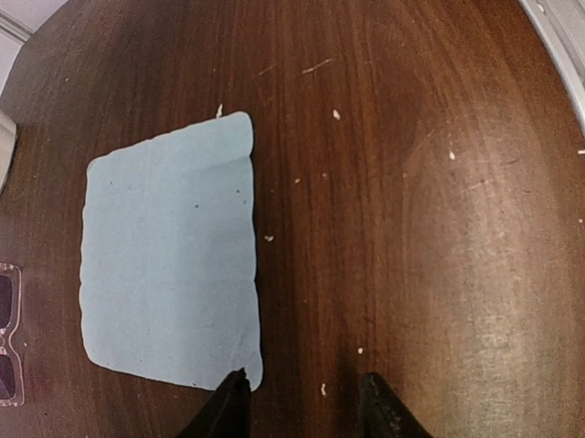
Query: in the picture how much farther away the spot at (x=100, y=183) is than the spot at (x=461, y=32)
Use cm. Tell me briefly.
Result: Approximately 5.6 centimeters.
Query: Which object lies further away from the lens, the spot at (x=130, y=52) or the spot at (x=238, y=189)? Tell me briefly.
Result: Looks like the spot at (x=130, y=52).
Query: For this image, determine the depth of the spot at (x=411, y=225). Use cm. Answer in a sentence.
Result: The depth is 11.7 centimeters.
Query: Report the point-to-point distance between the spot at (x=461, y=32) and the spot at (x=238, y=189). Use cm. Tell me briefly.
Result: approx 14.1 centimeters
Query: nearer the camera? the spot at (x=454, y=140) or the spot at (x=235, y=421)
Answer in a sentence.
Result: The spot at (x=235, y=421) is nearer the lens.
